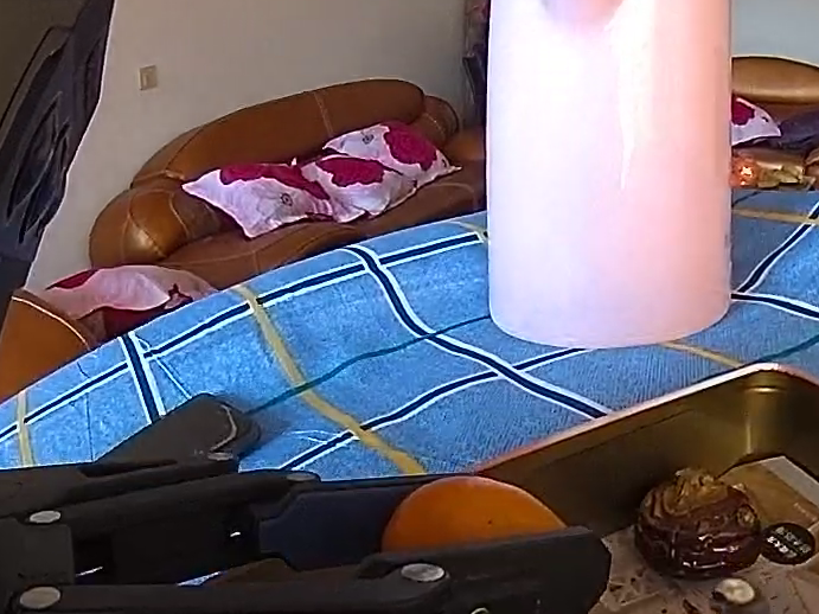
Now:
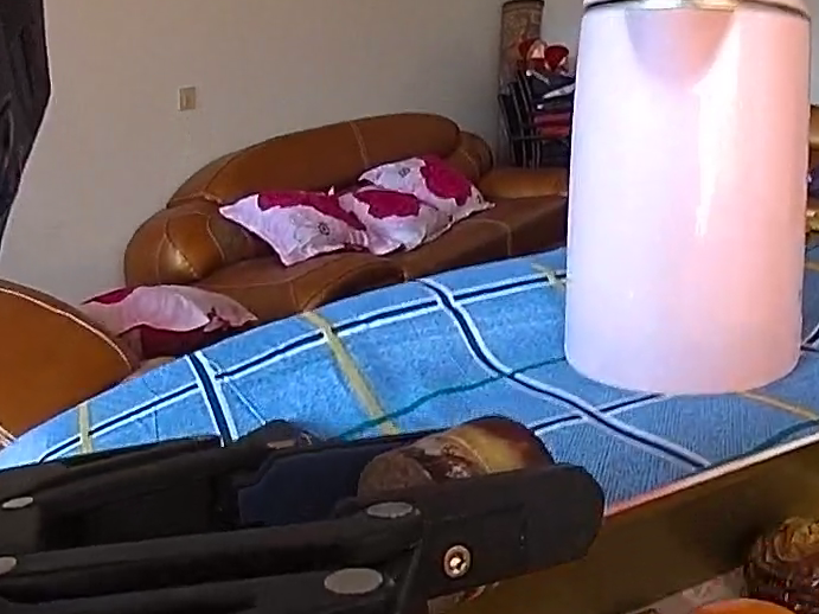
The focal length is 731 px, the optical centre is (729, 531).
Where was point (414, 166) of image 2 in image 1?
[378, 133]
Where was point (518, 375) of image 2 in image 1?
[440, 335]
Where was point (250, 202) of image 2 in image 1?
[213, 177]
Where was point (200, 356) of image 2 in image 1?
[133, 334]
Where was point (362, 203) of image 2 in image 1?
[325, 172]
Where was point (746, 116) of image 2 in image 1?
[657, 59]
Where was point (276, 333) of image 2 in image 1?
[205, 307]
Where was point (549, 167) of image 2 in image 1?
hidden
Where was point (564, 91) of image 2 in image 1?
hidden
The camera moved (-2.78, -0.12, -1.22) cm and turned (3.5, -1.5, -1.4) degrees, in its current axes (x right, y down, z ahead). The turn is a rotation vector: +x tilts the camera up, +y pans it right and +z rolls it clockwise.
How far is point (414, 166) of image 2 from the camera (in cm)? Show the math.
Match in image 1: (378, 133)
Lens distortion: too large to triangulate
Estimated depth ≈ 242.9 cm
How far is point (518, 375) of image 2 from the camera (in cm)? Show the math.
Match in image 1: (440, 335)
Lens distortion: too large to triangulate
Estimated depth ≈ 38.3 cm
